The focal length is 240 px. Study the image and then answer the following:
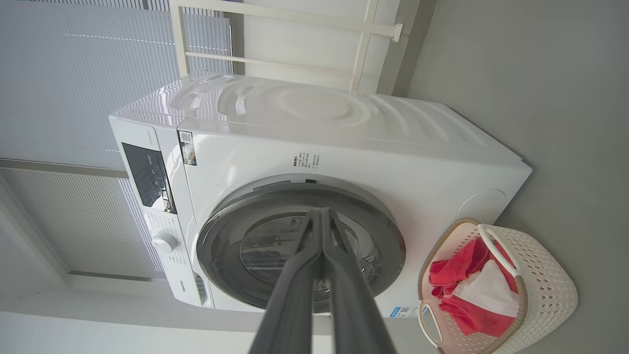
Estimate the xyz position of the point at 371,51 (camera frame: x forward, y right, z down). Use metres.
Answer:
(1.179, 0.282, -0.721)

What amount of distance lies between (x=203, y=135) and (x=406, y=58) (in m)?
1.046

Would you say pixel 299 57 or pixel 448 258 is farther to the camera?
pixel 299 57

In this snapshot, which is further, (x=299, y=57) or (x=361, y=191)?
(x=299, y=57)

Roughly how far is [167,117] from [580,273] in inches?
31.00

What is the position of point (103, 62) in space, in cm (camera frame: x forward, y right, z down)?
(115.1, -104.4, -67.6)

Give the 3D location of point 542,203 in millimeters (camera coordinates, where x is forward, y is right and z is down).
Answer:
(487, 477, 12)

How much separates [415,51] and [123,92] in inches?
57.56

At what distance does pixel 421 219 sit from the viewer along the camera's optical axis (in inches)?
20.12

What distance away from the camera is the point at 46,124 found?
128.6 cm

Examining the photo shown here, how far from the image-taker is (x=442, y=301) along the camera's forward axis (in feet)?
1.842

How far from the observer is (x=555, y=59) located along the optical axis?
47.4 cm

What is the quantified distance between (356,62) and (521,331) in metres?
1.192

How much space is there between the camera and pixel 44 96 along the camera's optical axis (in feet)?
3.977

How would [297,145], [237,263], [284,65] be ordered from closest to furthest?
[297,145], [237,263], [284,65]

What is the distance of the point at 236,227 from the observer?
47.7 centimetres

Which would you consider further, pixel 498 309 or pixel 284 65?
pixel 284 65

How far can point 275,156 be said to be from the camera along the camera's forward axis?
1.435 feet

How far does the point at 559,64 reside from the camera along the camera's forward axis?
0.466 meters

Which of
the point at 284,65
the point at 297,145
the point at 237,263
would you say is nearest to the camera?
the point at 297,145

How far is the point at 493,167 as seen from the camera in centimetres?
46.2

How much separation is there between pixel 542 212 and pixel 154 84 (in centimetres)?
160.7

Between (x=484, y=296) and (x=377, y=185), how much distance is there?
12.08 inches
